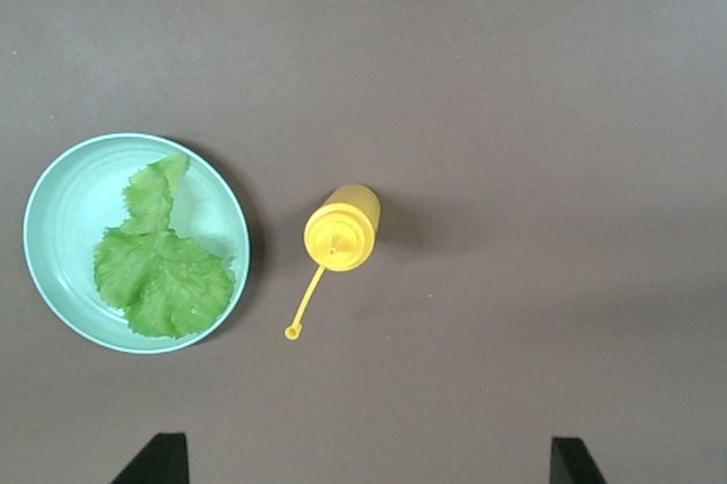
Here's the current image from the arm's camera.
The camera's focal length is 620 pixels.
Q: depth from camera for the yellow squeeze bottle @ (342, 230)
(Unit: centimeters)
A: Roughly 41.1 centimeters
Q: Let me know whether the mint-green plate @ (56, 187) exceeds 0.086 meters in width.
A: Yes
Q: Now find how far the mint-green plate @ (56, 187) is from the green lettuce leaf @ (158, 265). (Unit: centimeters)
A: Roughly 11.1 centimeters
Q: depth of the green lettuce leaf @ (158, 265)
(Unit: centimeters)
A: Roughly 55.3 centimeters
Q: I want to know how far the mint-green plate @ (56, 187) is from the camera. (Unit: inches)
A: Roughly 21.2 inches
